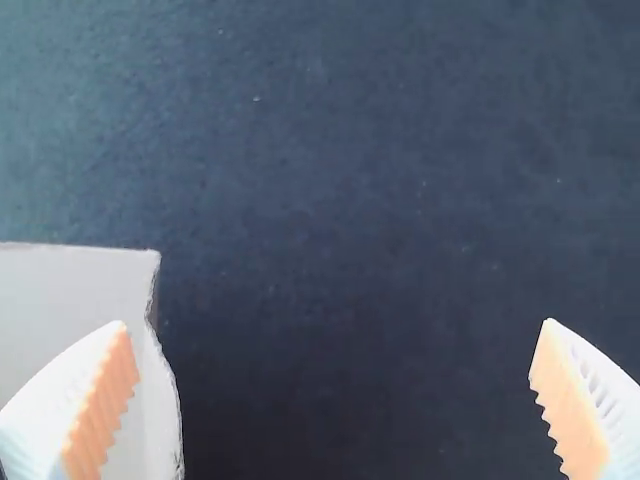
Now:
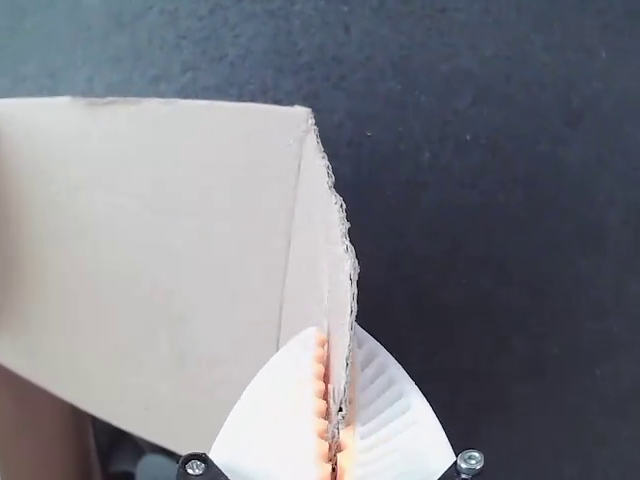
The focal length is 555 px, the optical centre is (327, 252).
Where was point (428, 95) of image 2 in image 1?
[270, 239]
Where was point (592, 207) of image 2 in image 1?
[417, 319]
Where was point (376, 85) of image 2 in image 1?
[227, 233]
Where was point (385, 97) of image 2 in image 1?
[235, 243]
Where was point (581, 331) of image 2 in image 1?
[418, 422]
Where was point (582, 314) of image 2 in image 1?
[417, 408]
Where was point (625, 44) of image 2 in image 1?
[447, 172]
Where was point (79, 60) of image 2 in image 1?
out of view
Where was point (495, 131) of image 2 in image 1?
[327, 265]
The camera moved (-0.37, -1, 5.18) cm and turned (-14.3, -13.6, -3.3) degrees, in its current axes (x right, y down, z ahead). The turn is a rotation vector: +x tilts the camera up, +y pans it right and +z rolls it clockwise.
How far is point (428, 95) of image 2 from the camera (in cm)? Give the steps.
Same point in image 1: (270, 239)
Lens distortion: too large to triangulate
Depth: about 24.4 cm
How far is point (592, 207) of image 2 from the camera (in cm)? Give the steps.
Same point in image 1: (417, 319)
Lens distortion: too large to triangulate
Depth: about 22.3 cm
